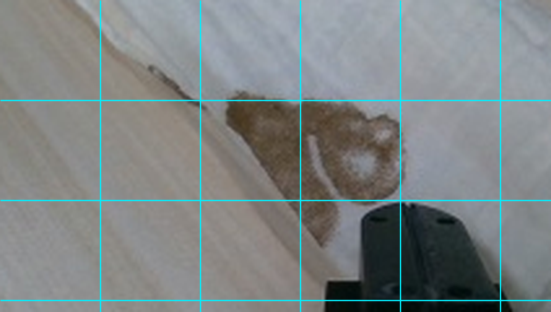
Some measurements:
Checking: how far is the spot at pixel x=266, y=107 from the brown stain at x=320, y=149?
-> 1.8 centimeters
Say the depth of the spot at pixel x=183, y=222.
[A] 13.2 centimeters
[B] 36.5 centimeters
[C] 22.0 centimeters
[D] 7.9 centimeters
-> A
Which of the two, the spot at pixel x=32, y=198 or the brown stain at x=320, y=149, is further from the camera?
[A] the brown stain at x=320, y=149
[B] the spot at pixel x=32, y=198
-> B
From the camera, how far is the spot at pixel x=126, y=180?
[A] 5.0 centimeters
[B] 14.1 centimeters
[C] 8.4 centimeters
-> B
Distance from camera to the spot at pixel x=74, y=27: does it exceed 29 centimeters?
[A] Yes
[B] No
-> B
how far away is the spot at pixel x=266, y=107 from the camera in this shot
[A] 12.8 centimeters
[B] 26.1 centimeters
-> A
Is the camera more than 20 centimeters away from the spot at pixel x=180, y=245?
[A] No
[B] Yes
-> A
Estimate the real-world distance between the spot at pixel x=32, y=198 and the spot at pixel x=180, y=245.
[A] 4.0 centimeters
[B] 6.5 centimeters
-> A
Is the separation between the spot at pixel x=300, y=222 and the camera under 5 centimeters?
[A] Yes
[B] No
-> B
